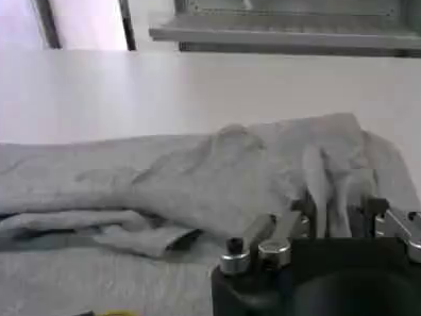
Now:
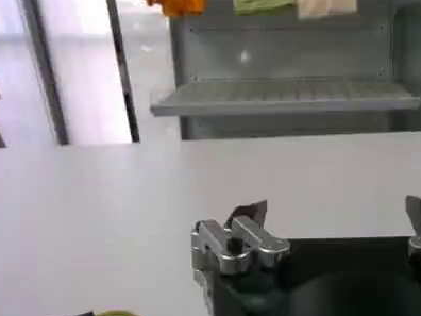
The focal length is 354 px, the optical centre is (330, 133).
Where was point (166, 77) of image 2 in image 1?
[165, 4]
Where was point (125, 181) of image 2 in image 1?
[125, 80]
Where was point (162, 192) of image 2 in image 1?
[162, 90]
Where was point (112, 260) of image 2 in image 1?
[111, 138]
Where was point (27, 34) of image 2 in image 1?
out of view
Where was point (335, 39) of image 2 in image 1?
out of view
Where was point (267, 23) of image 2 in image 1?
out of view
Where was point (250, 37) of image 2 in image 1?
out of view
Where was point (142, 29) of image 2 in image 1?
out of view
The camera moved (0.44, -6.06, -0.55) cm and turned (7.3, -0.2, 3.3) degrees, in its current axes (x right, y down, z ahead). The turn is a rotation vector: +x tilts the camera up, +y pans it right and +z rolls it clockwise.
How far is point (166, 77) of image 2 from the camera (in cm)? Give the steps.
In image 1: (165, 4)
Lens distortion: small
Without the rotation = (165, 4) rotated by (-7.3, 0.2, -3.3) degrees = (167, 62)
Disparity in y = 62 - 77 = -15 px
Pixels from centre = 62 - 133 = -71 px
Depth = (focal length * move down - pixels from centre * move ahead) / disparity = (354 * (-6.06) - (-71) * (-0.55)) / (-15) = (-2145.24 - 39.05) / (-15) = -2184.29 / (-15) = 145.6 cm
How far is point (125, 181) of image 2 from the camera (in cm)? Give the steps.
In image 1: (125, 80)
Lens distortion: small
Without the rotation = (125, 80) rotated by (-7.3, 0.2, -3.3) degrees = (127, 137)
Disparity in y = 137 - 181 = -44 px
Pixels from centre = 137 - 133 = 4 px
Depth = (focal length * move down - pixels from centre * move ahead) / disparity = (354 * (-6.06) - 4 * (-0.55)) / (-44) = (-2145.24 - (-2.2)) / (-44) = -2143.04 / (-44) = 48.7 cm
